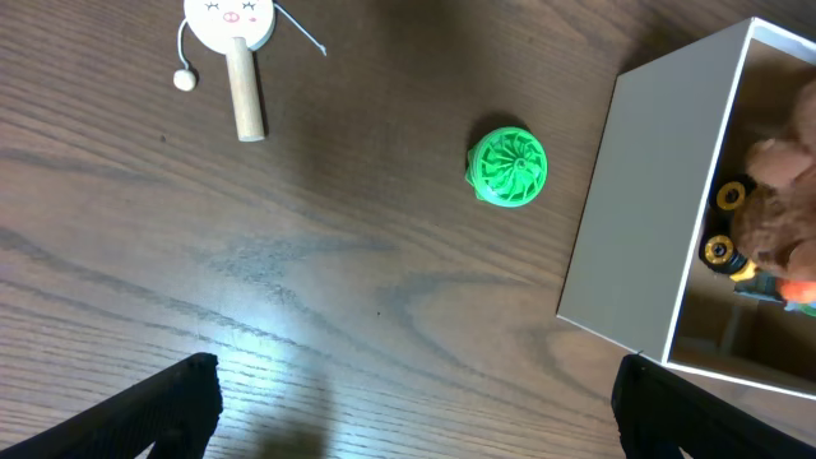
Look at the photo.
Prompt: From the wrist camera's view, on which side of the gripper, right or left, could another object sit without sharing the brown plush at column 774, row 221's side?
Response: Left

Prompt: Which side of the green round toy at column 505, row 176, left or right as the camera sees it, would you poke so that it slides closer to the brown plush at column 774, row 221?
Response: Left

